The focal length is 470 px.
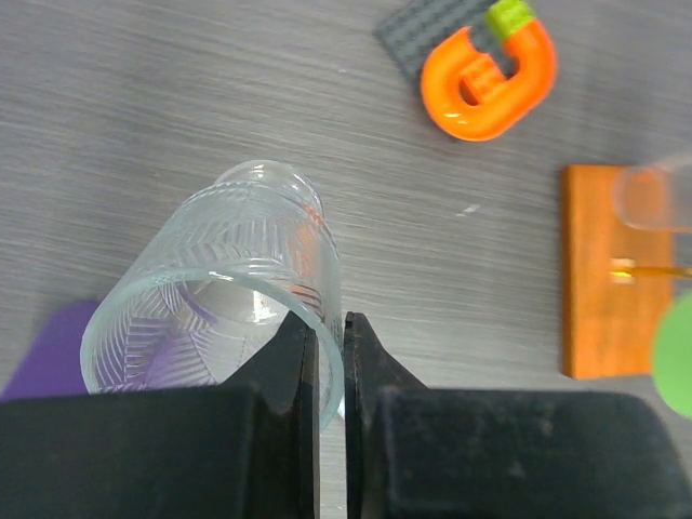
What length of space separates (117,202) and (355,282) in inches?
8.39

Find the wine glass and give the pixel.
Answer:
(223, 260)

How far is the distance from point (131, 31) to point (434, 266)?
333mm

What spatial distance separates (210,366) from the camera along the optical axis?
0.523 ft

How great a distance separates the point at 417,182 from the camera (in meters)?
0.442

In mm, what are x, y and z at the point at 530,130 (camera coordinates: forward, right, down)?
(469, 186, -130)

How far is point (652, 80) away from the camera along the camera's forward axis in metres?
0.503

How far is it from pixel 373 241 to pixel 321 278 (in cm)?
29.9

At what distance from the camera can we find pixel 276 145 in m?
0.412

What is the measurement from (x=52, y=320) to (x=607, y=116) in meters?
0.561

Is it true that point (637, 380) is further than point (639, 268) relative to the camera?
Yes

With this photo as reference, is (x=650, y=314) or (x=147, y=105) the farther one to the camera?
(x=650, y=314)

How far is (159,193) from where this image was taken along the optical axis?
390 millimetres

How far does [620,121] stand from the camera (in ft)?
1.620

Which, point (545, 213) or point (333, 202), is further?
point (545, 213)

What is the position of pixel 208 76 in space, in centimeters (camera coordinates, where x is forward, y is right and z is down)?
(39.9, -11.8, -15.7)

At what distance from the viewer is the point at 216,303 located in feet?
0.550

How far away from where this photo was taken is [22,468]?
0.101 ft
